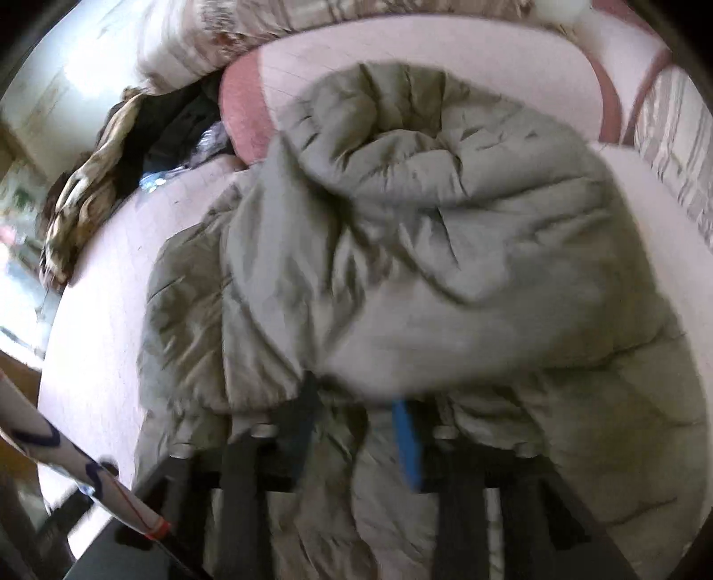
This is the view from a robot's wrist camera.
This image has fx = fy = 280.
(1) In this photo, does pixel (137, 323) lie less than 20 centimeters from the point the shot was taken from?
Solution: No.
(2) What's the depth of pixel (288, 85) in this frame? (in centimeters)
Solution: Approximately 30.6 centimeters.
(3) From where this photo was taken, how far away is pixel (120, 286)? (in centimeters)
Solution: Approximately 33.0 centimeters.
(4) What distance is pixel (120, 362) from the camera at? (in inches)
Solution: Approximately 10.2 inches.
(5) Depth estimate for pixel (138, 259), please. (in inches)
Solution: Approximately 13.6 inches.
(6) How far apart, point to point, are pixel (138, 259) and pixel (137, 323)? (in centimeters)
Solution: Approximately 13.6 centimeters.
